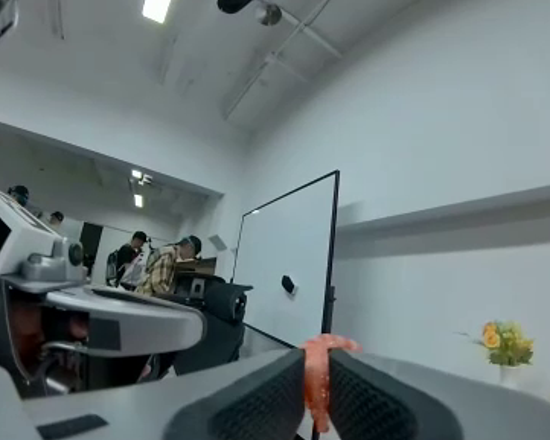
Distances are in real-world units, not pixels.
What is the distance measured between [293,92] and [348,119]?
124.4 centimetres

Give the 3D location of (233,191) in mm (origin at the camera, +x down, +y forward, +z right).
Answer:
(-366, 2932, -521)

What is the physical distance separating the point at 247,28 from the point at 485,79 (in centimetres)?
203.0

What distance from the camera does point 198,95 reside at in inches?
112.86

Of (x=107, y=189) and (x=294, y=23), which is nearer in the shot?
(x=294, y=23)

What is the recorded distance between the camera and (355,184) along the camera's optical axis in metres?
1.20

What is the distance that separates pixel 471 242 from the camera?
714mm

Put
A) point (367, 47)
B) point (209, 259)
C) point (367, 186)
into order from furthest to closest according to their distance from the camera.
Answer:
1. point (209, 259)
2. point (367, 47)
3. point (367, 186)

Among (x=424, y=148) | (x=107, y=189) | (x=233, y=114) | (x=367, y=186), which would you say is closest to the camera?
(x=424, y=148)

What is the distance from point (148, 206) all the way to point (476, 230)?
699.8 cm

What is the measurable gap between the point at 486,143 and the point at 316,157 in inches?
43.90

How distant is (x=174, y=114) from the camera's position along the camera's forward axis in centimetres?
268.9

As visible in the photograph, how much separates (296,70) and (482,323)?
235.2 cm

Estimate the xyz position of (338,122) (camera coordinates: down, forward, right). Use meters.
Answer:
(-0.682, 1.490, 0.424)

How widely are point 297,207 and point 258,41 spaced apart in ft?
5.93

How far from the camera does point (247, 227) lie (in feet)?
6.44

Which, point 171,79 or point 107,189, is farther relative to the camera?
point 107,189

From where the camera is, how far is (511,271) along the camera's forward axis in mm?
551

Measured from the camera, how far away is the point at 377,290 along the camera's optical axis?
41.86 inches

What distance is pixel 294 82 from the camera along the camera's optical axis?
2.24 m

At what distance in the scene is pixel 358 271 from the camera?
120.1 cm

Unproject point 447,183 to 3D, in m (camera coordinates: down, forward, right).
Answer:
(-0.156, 0.742, 0.665)

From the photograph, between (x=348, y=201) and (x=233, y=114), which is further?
(x=233, y=114)
